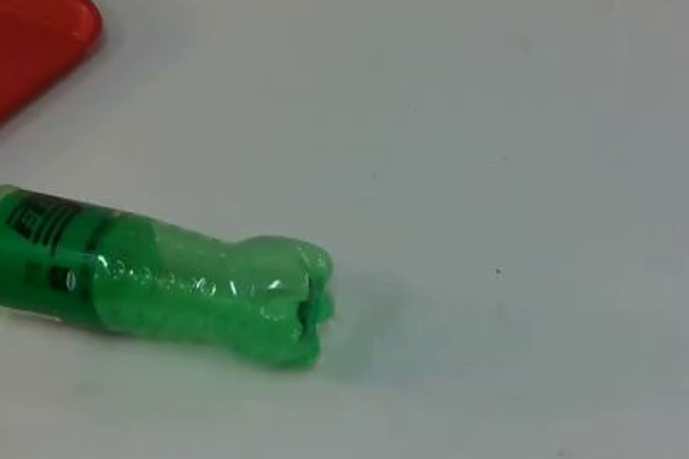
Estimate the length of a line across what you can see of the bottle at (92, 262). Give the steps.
True size ≈ 5.4 cm
Edge pixels: (80, 323), (103, 208)
Apparent size = √((103 - 80)² + (323 - 208)²) = 117 px
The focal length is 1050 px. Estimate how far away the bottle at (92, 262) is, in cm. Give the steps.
Depth = focal length × true size / apparent size = 1050 × 5.4 / 117 = 48.5 cm
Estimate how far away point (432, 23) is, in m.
0.673
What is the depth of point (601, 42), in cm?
65.1
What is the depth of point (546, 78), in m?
0.630
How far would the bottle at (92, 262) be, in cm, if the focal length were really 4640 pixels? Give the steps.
Depth = focal length × true size / apparent size = 4640 × 5.4 / 117 = 214.2 cm
